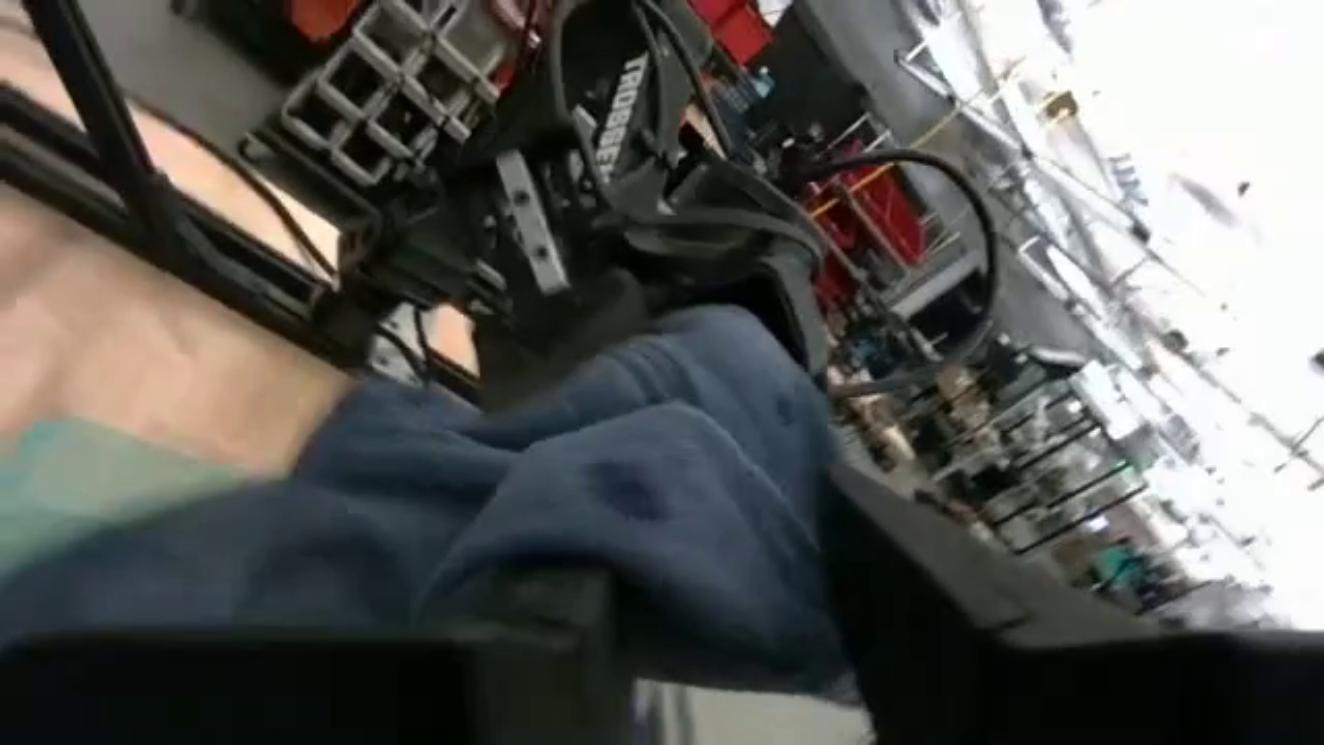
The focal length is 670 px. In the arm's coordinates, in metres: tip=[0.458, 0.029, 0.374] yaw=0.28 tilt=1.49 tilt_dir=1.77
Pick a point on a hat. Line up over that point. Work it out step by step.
Hat: at (619, 497)
Spot straight below the gripper: (727, 491)
Offset right in the image ≈ -0.020 m
Offset up in the image ≈ -0.017 m
Image right, in the arm's axes = (cos(yaw), sin(yaw)) = (cos(0.28), sin(0.28)) = (0.961, 0.276)
Image up, in the arm's axes = (-sin(yaw), cos(yaw)) = (-0.276, 0.961)
Move = offset right * image right + offset up * image up = -0.020 * (0.961, 0.276) + (-0.017) * (-0.276, 0.961) = (-0.015, -0.022) m
Goal = tip + move = (0.458, 0.029) + (-0.015, -0.022) = (0.443, 0.007) m
Length of the move = sqrt((-0.015)^2 + (-0.022)^2) = 0.027 m
Lined up to begin with (within 0.02 m)? 0.027 >= 0.02, so no
